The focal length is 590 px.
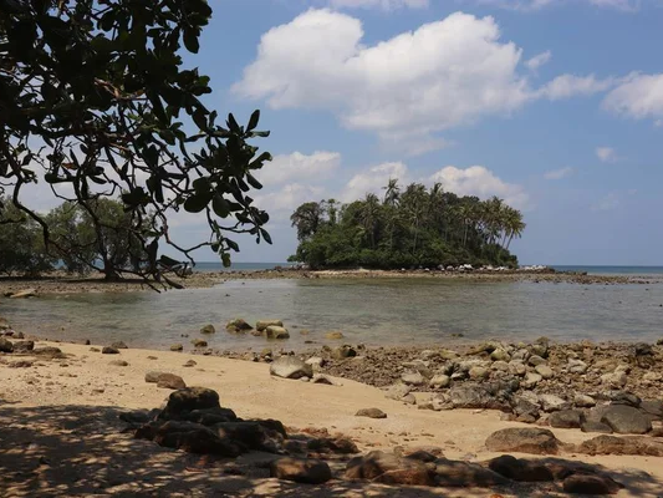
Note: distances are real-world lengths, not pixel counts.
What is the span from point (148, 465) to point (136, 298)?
34.3 metres

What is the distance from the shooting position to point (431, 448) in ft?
22.5

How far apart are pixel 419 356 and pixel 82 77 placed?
13867 mm

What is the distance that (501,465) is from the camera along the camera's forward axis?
5334 millimetres

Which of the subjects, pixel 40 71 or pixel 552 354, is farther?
pixel 552 354

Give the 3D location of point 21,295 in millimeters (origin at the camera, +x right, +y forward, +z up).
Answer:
(-18477, 35824, -2785)

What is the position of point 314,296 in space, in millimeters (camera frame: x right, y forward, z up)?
(-1167, 40004, -3227)

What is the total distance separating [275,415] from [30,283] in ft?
152

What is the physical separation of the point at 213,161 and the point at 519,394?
31.1ft

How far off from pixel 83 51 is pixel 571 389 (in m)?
11.9

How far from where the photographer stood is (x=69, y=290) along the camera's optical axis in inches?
1676

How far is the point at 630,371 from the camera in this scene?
1388 centimetres

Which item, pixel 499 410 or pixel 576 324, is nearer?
pixel 499 410

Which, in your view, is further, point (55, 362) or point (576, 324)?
point (576, 324)

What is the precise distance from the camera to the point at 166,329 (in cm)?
2227

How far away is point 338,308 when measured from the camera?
3161 cm

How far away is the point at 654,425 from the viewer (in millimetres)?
8361

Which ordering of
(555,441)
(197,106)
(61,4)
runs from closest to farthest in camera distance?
(197,106)
(61,4)
(555,441)

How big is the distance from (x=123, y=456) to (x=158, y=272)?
2353 millimetres

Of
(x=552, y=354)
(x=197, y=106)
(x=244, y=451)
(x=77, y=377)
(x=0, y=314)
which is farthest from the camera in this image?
(x=0, y=314)

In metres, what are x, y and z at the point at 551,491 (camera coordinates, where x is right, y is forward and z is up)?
(1.84, 4.92, -2.02)

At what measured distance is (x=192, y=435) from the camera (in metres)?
5.70

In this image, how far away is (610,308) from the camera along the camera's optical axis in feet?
112
